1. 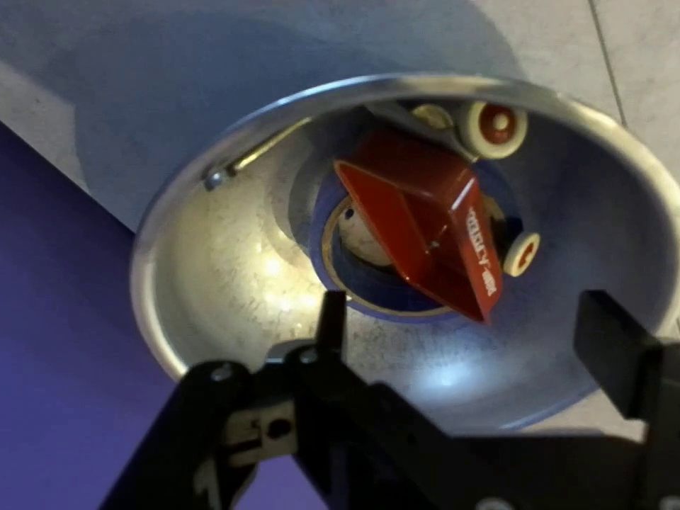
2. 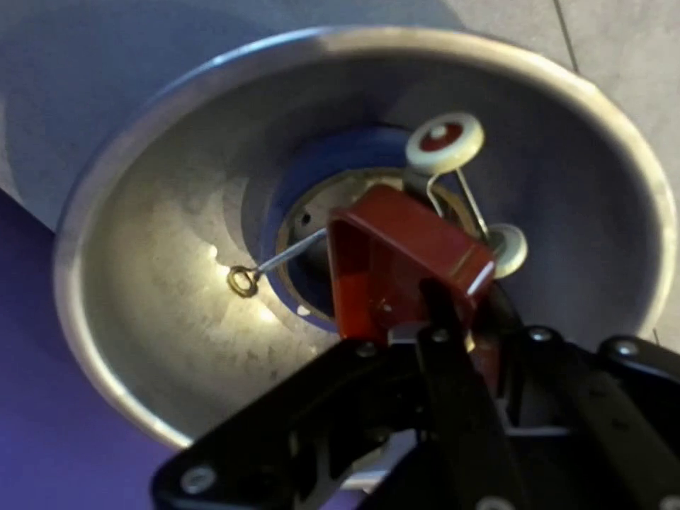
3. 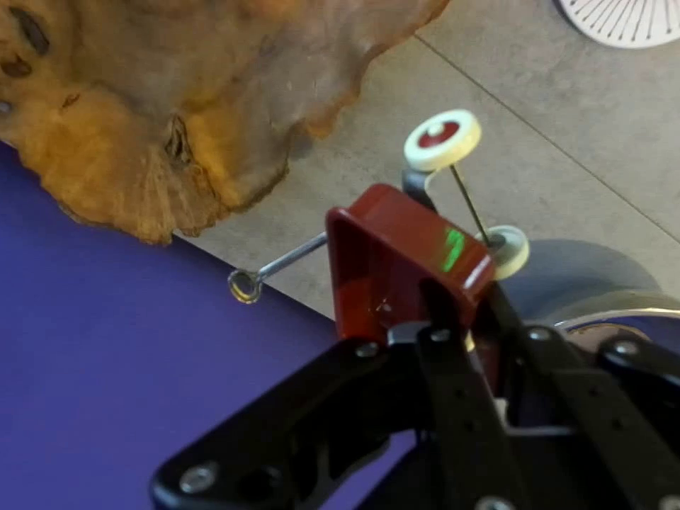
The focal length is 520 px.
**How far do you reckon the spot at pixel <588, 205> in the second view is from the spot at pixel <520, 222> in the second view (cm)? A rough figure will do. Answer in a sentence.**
The distance from the spot at pixel <588, 205> in the second view to the spot at pixel <520, 222> in the second view is 4 centimeters.

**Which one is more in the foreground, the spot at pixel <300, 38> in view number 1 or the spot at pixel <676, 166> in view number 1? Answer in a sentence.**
Measured from the camera, the closer of the spot at pixel <300, 38> in view number 1 and the spot at pixel <676, 166> in view number 1 is the spot at pixel <300, 38> in view number 1.

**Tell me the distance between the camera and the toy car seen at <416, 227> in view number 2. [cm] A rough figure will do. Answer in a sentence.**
The z-distance from the camera to the toy car seen at <416, 227> in view number 2 is 15 centimeters.

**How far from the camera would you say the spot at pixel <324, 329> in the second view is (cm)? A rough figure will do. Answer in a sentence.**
Looking through the camera, the spot at pixel <324, 329> in the second view is about 24 centimeters away.

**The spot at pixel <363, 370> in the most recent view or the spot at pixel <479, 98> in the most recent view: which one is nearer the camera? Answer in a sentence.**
Of the spot at pixel <363, 370> in the most recent view and the spot at pixel <479, 98> in the most recent view, the shallower in depth is the spot at pixel <363, 370> in the most recent view.

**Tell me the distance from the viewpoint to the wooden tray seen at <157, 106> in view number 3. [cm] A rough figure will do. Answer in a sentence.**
The range from the camera to the wooden tray seen at <157, 106> in view number 3 is 34 centimeters.

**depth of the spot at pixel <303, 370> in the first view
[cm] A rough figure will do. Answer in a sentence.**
In camera coordinates, the spot at pixel <303, 370> in the first view has a depth of 11 centimeters.

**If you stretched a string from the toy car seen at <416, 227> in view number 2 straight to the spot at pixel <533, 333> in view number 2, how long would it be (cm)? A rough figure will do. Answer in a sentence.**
The distance of the toy car seen at <416, 227> in view number 2 from the spot at pixel <533, 333> in view number 2 is about 4 centimeters.

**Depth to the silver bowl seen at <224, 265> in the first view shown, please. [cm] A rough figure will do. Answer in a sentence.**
The distance from the camera to the silver bowl seen at <224, 265> in the first view shown is 23 centimeters.

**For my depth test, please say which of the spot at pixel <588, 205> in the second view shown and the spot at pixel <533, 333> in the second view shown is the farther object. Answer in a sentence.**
Ranking the spot at pixel <588, 205> in the second view shown and the spot at pixel <533, 333> in the second view shown by depth, the farther comes out as the spot at pixel <588, 205> in the second view shown.

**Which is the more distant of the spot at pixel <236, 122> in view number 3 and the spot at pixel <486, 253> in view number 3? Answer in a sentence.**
Given the spot at pixel <236, 122> in view number 3 and the spot at pixel <486, 253> in view number 3, the farther one from the lens is the spot at pixel <236, 122> in view number 3.

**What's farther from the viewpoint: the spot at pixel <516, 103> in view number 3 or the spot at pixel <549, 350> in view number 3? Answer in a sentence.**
Between the spot at pixel <516, 103> in view number 3 and the spot at pixel <549, 350> in view number 3, the greater distance from the camera belongs to the spot at pixel <516, 103> in view number 3.

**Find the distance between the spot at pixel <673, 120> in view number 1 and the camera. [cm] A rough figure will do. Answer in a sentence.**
The spot at pixel <673, 120> in view number 1 lies at roughly 21 centimeters from the camera.

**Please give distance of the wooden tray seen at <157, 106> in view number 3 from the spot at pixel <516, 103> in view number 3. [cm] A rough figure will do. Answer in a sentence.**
Measured point to point, the wooden tray seen at <157, 106> in view number 3 and the spot at pixel <516, 103> in view number 3 are 23 centimeters apart.

